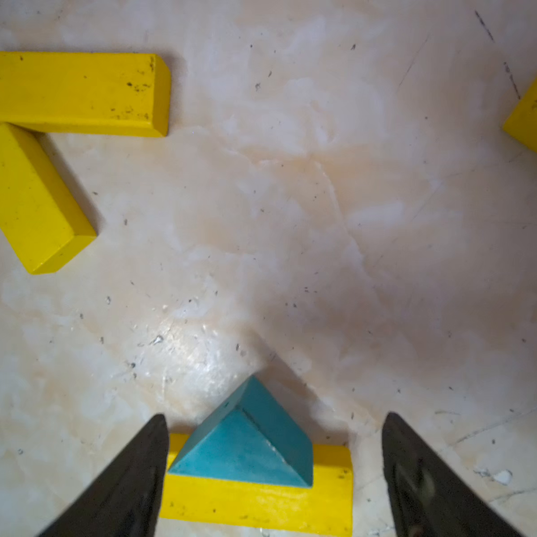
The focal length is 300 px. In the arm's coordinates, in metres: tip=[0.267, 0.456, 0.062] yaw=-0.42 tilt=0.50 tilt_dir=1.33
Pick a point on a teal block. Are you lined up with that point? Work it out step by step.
Teal block: pixel (249, 444)
Going straight down, the gripper lands at: (281, 381)
Gap right in the picture ≈ -0.011 m
Gap up in the picture ≈ -0.016 m
Picture right, in the arm's axes = (cos(yaw), sin(yaw)) = (cos(-0.42), sin(-0.42)) = (0.913, -0.408)
Picture up, in the arm's axes = (-sin(yaw), cos(yaw)) = (0.408, 0.913)
Move = gap right × picture right + gap up × picture up = -0.011 × (0.913, -0.408) + (-0.016) × (0.408, 0.913) = (-0.017, -0.010) m
New position = tip + move = (0.267, 0.456) + (-0.017, -0.010) = (0.250, 0.446) m
Distance to move = √((-0.017)² + (-0.010)²) = 0.01972 m
Lined up (within 0.02 m)? 0.01972 < 0.02, so yes
